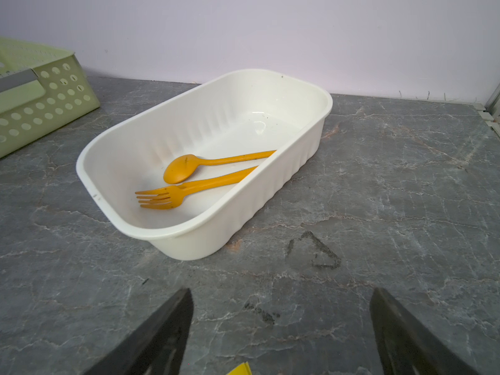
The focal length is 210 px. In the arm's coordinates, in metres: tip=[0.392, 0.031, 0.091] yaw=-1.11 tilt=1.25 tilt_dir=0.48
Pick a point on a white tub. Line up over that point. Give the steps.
White tub: at (204, 240)
Going straight down, the gripper lands at: (283, 339)
Gap right in the image: about -0.057 m
Gap up in the image: about 0.052 m
Image right, in the arm's axes = (cos(yaw), sin(yaw)) = (cos(-1.11), sin(-1.11)) = (0.445, -0.896)
Image up, in the arm's axes = (-sin(yaw), cos(yaw)) = (0.896, 0.445)
Move = gap right * image right + gap up * image up = -0.057 * (0.445, -0.896) + 0.052 * (0.896, 0.445) = (0.021, 0.074) m
Target = tip + move = (0.392, 0.031) + (0.021, 0.074) = (0.413, 0.105) m
Length of the move = sqrt(0.021^2 + 0.074^2) = 0.077 m
Lined up already (within 0.02 m)? 0.077 >= 0.02, so no
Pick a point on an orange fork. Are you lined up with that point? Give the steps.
Orange fork: at (171, 194)
Going straight down, the gripper lands at: (283, 339)
Gap right in the image: about -0.114 m
Gap up in the image: about 0.116 m
Image right, in the arm's axes = (cos(yaw), sin(yaw)) = (cos(-1.11), sin(-1.11)) = (0.445, -0.896)
Image up, in the arm's axes = (-sin(yaw), cos(yaw)) = (0.896, 0.445)
Move = gap right * image right + gap up * image up = -0.114 * (0.445, -0.896) + 0.116 * (0.896, 0.445) = (0.053, 0.154) m
Target = tip + move = (0.392, 0.031) + (0.053, 0.154) = (0.445, 0.185) m
Length of the move = sqrt(0.053^2 + 0.154^2) = 0.163 m
Lined up (within 0.02 m)? 0.163 >= 0.02, so no
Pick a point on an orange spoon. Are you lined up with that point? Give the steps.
Orange spoon: at (185, 169)
Going straight down, the gripper lands at: (283, 339)
Gap right in the image: about -0.110 m
Gap up in the image: about 0.152 m
Image right, in the arm's axes = (cos(yaw), sin(yaw)) = (cos(-1.11), sin(-1.11)) = (0.445, -0.896)
Image up, in the arm's axes = (-sin(yaw), cos(yaw)) = (0.896, 0.445)
Move = gap right * image right + gap up * image up = -0.110 * (0.445, -0.896) + 0.152 * (0.896, 0.445) = (0.087, 0.166) m
Target = tip + move = (0.392, 0.031) + (0.087, 0.166) = (0.479, 0.197) m
Length of the move = sqrt(0.087^2 + 0.166^2) = 0.187 m
Lined up (within 0.02 m)? 0.187 >= 0.02, so no
